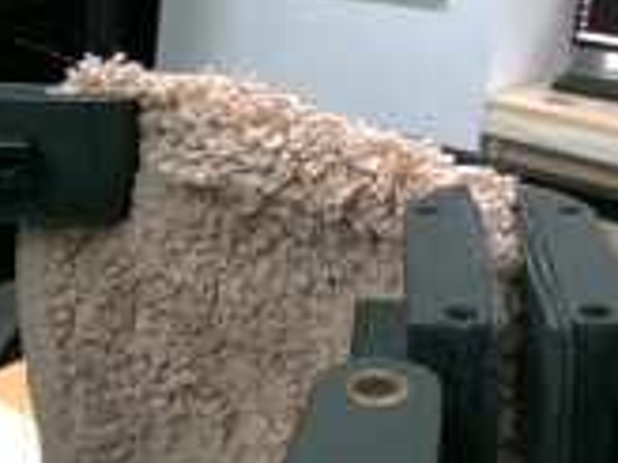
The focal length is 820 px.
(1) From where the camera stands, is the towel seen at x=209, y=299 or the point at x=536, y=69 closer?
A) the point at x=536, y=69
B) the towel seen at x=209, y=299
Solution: B
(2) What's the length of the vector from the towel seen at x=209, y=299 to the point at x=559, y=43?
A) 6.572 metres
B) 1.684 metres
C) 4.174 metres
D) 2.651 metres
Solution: B
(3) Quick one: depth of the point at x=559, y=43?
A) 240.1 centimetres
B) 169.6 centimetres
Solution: B
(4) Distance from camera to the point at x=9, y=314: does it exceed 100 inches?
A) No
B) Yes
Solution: A
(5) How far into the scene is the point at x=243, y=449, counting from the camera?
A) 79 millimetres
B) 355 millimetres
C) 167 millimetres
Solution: C
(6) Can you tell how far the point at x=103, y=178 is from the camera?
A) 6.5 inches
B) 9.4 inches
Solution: A
